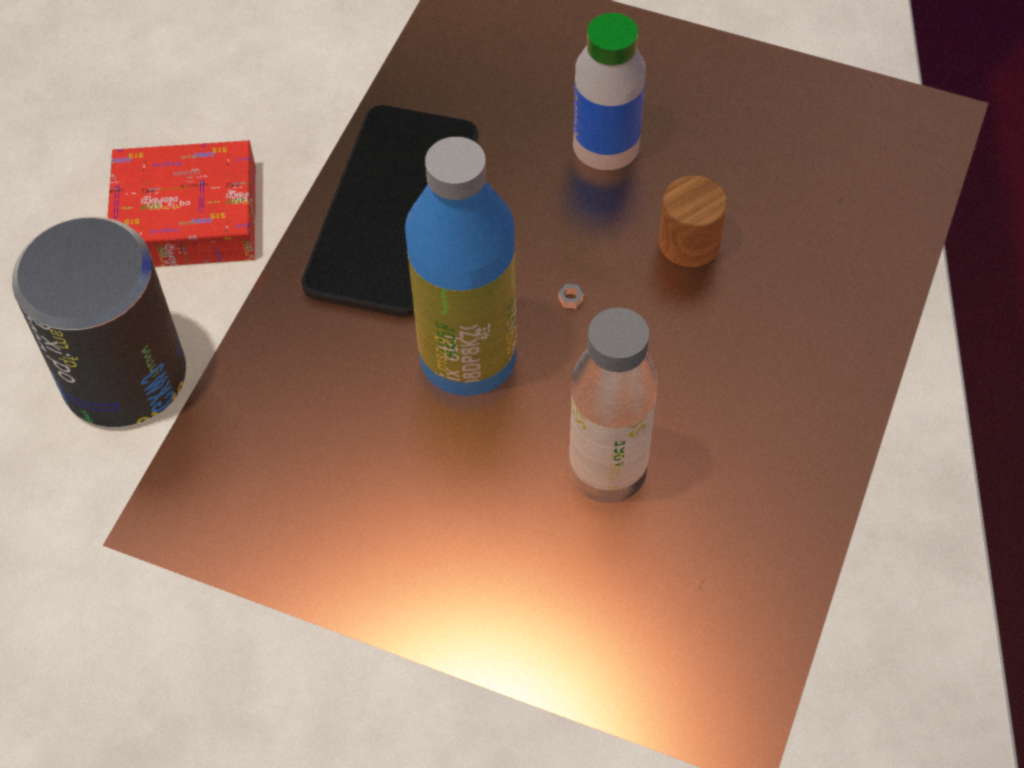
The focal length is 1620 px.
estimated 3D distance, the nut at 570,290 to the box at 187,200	24.0 cm
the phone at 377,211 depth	100.4 cm
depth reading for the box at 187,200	98.7 cm
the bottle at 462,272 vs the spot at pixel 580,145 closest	the bottle at 462,272
